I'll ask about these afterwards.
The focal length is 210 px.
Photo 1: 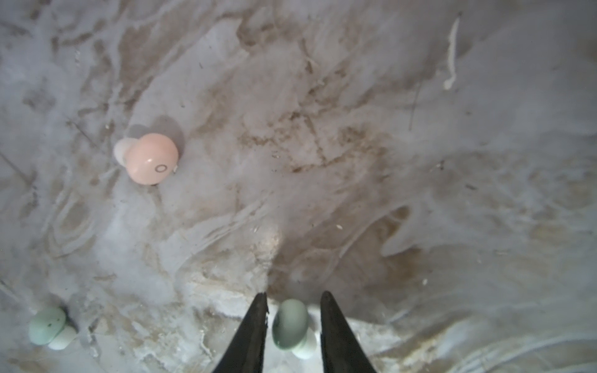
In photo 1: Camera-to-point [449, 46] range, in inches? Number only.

2.5

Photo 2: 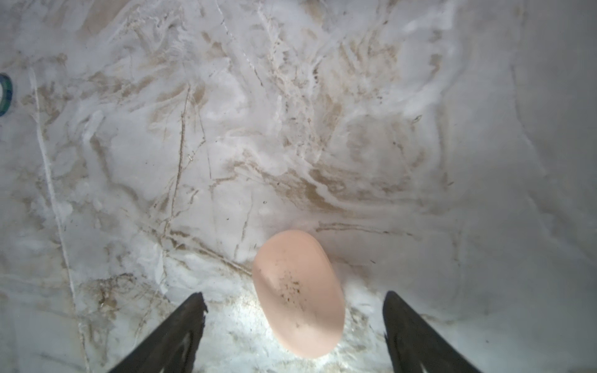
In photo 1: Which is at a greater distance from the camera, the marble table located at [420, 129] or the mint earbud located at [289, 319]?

mint earbud

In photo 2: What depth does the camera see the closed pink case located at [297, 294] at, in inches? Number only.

4.1

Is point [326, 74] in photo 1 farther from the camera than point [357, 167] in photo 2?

no

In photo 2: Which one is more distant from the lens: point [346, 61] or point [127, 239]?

point [127, 239]

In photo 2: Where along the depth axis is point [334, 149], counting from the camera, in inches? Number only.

5.1

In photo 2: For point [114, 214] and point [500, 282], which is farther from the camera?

point [114, 214]

